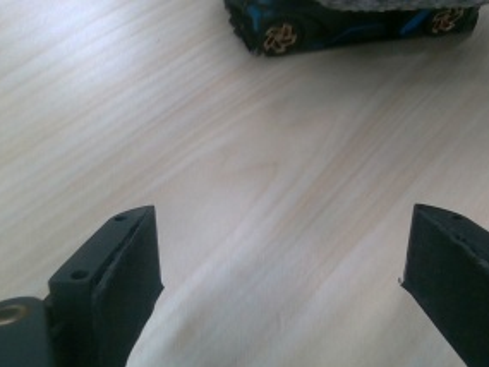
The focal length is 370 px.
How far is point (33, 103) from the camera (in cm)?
17.5
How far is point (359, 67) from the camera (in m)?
0.190
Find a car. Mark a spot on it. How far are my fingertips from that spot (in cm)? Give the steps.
Where the fingertips would meet: at (279, 230), depth ~ 11.4 cm
Car: at (283, 28), depth ~ 17.8 cm
Ahead = object depth - fingertip depth = 17.8 - 11.4 = 6.4 cm
Right of the fingertips ~ 0.8 cm
Down from the fingertips ~ -9.3 cm
Straight-line distance = sqrt(ahead**2 + right**2 + down**2) = sqrt(6.4**2 + 0.8**2 + (-9.3)**2) = 11.3 cm
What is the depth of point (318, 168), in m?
0.162
